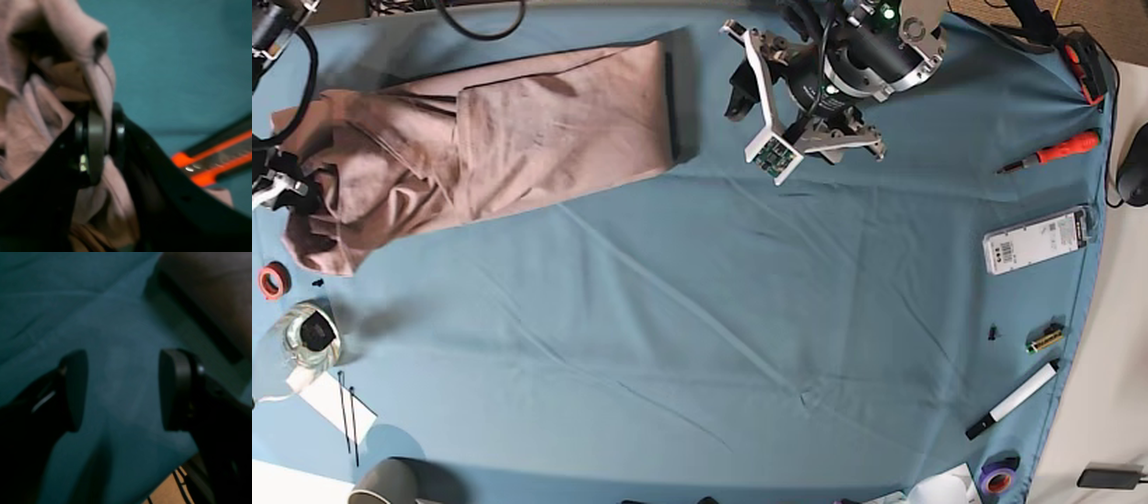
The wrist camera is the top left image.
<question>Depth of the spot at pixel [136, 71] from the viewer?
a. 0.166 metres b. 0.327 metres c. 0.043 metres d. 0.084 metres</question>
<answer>a</answer>
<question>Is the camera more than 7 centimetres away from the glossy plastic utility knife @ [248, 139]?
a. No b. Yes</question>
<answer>b</answer>
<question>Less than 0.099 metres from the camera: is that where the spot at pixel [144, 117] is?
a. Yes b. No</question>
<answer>b</answer>
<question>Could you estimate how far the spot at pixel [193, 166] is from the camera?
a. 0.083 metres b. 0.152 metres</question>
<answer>b</answer>
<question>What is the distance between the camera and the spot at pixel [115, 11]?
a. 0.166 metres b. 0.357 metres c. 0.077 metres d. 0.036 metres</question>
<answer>a</answer>
